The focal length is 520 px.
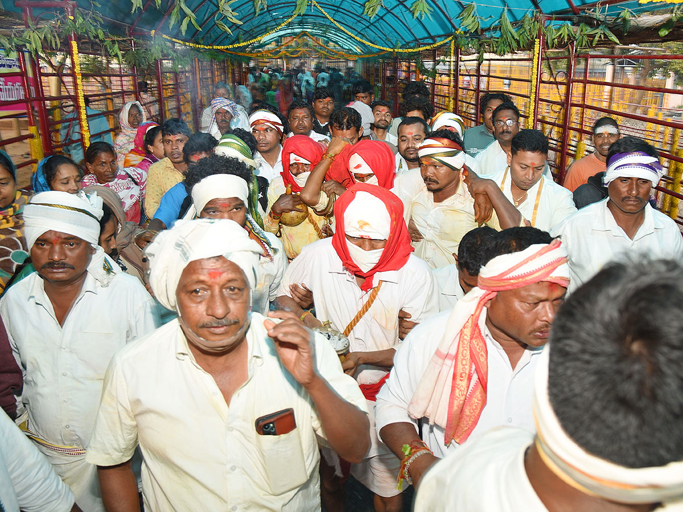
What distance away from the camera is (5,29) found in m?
6.00

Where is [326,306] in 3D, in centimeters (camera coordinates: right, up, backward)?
(-9, -30, -304)

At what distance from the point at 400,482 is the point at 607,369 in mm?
1274

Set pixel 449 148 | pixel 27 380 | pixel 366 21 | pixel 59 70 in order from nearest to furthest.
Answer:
pixel 27 380 → pixel 449 148 → pixel 59 70 → pixel 366 21

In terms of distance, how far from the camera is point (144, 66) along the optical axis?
36.7ft

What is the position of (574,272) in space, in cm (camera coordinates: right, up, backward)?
(166, -12, -368)

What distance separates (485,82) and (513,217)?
596 inches

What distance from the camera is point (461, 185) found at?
13.5 ft

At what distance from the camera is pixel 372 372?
295cm

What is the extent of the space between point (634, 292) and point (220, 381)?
4.54 feet

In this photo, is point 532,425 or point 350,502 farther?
point 350,502

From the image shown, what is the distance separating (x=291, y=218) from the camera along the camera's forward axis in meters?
4.12

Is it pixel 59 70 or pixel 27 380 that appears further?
pixel 59 70

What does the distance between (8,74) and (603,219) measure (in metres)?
6.74

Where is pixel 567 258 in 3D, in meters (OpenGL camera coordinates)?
(0.85, -0.01, -1.94)

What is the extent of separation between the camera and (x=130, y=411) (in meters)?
1.77

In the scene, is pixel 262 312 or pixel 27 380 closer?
pixel 27 380

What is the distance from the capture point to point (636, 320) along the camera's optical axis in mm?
812

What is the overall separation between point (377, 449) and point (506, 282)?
1.34 metres

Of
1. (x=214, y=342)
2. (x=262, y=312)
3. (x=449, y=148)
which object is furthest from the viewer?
(x=449, y=148)

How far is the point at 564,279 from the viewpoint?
188 centimetres

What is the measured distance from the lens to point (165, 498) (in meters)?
1.80

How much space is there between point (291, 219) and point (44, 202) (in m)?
1.91
